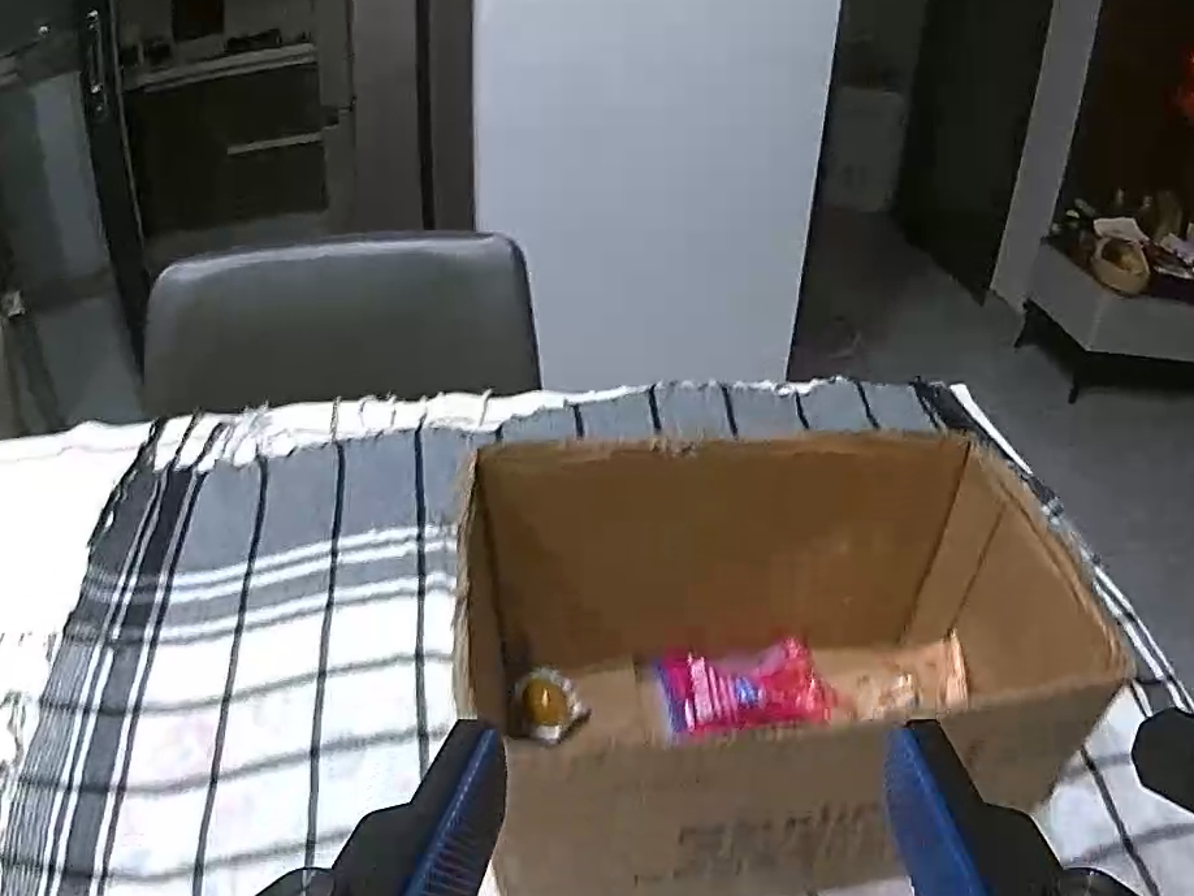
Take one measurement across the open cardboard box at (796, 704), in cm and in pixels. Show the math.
Real span ~ 19.8 cm
Edges: (765, 439), (819, 891)
Span in pixels = sqrt((819 - 765)**2 + (891 - 439)**2) = 455 px
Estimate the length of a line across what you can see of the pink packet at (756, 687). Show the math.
Real span ~ 8.2 cm
Edges: (662, 701), (823, 678)
Span in pixels = sqrt((823 - 662)**2 + (701 - 678)**2) = 163 px
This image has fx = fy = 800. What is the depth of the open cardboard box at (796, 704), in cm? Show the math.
Depth = focal length * real span / span in pixels = 800 * 19.8 / 455 = 34.8 cm
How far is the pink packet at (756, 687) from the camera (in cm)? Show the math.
Depth = focal length * real span / span in pixels = 800 * 8.2 / 163 = 40.2 cm
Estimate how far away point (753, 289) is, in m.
1.450
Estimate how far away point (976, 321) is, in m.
2.602
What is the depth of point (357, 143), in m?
1.303
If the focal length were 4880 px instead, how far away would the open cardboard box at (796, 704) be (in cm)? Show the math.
Depth = focal length * real span / span in pixels = 4880 * 19.8 / 455 = 212.4 cm
